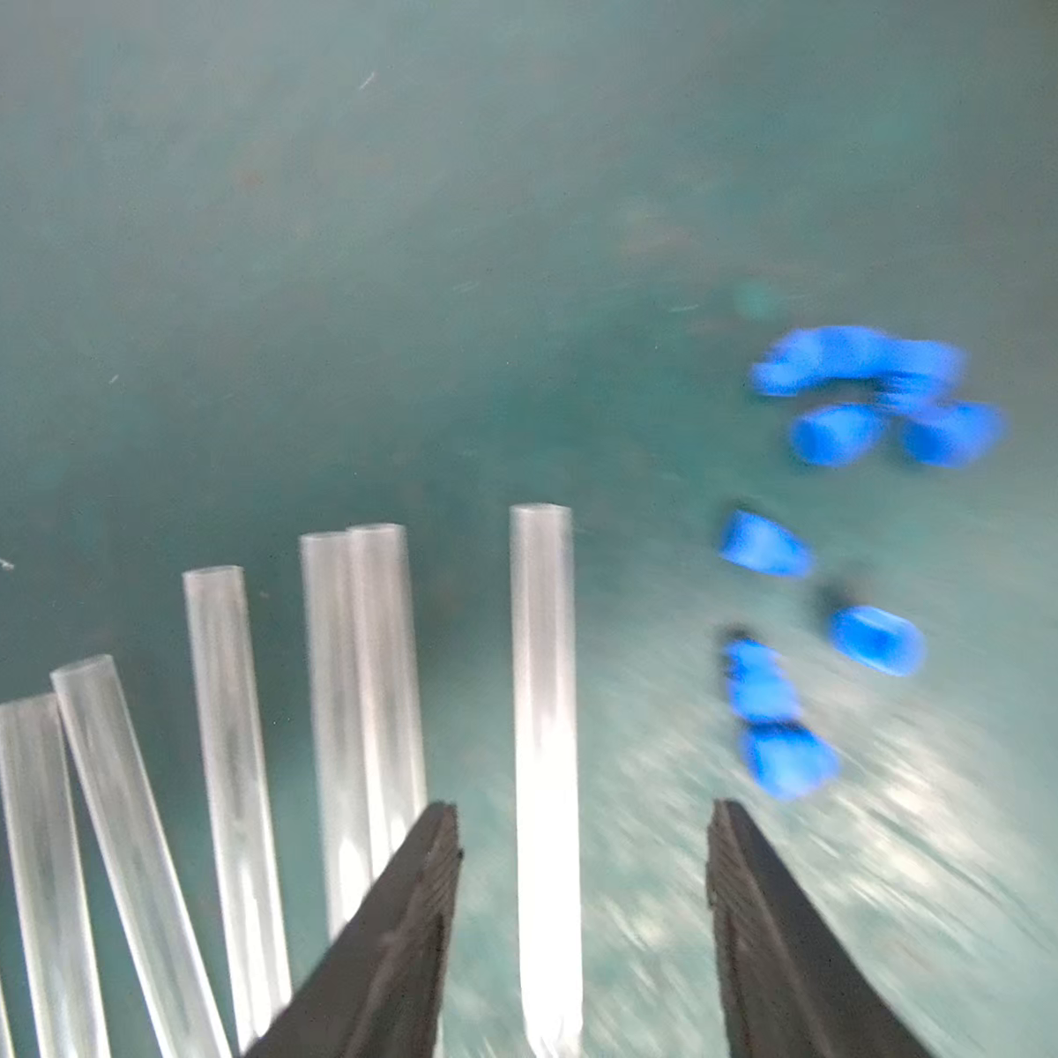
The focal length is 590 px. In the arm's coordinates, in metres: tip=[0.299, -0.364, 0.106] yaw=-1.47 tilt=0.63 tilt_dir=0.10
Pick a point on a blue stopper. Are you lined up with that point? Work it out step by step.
Blue stopper: at (876, 637)
Where the gripper would land if lowered vertically: (584, 739)
Offset right in the image ≈ 0.088 m
Offset up in the image ≈ 0.029 m
Image right, in the arm's axes = (cos(yaw), sin(yaw)) = (cos(-1.47), sin(-1.47)) = (0.101, -0.995)
Image up, in the arm's axes = (-sin(yaw), cos(yaw)) = (0.995, 0.101)
Move = offset right × image right + offset up × image up = 0.088 × (0.101, -0.995) + 0.029 × (0.995, 0.101) = (0.038, -0.085) m
New position = tip + move = (0.299, -0.364) + (0.038, -0.085) = (0.337, -0.449) m
Distance to move = √(0.038² + (-0.085)²) = 0.093 m
Lined up (within 0.02 m)? 0.093 ≥ 0.02, so no
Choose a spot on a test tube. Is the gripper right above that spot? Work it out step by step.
Test tube: at (541, 523)
Where the gripper would land if lowered vertically: (584, 739)
Offset right in the image ≈ -0.014 m
Offset up in the image ≈ 0.063 m
Image right, in the arm's axes = (cos(yaw), sin(yaw)) = (cos(-1.47), sin(-1.47)) = (0.101, -0.995)
Image up, in the arm's axes = (-sin(yaw), cos(yaw)) = (0.995, 0.101)
Move = offset right × image right + offset up × image up = -0.014 × (0.101, -0.995) + 0.063 × (0.995, 0.101) = (0.061, 0.020) m
New position = tip + move = (0.299, -0.364) + (0.061, 0.020) = (0.360, -0.344) m
Distance to move = √(0.061² + 0.020²) = 0.064 m
Lined up (within 0.02 m)? 0.064 ≥ 0.02, so no
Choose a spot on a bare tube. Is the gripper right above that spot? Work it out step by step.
Bare tube: at (89, 685)
Where the gripper would land if lowered vertically: (584, 739)
Offset right in the image ≈ -0.156 m
Offset up in the image ≈ 0.015 m
Image right, in the arm's axes = (cos(yaw), sin(yaw)) = (cos(-1.47), sin(-1.47)) = (0.101, -0.995)
Image up, in the arm's axes = (-sin(yaw), cos(yaw)) = (0.995, 0.101)
Move = offset right × image right + offset up × image up = -0.156 × (0.101, -0.995) + 0.015 × (0.995, 0.101) = (-0.001, 0.157) m
New position = tip + move = (0.299, -0.364) + (-0.001, 0.157) = (0.298, -0.207) m
Distance to move = √((-0.001)² + 0.157²) = 0.157 m
Lined up (within 0.02 m)? 0.157 ≥ 0.02, so no
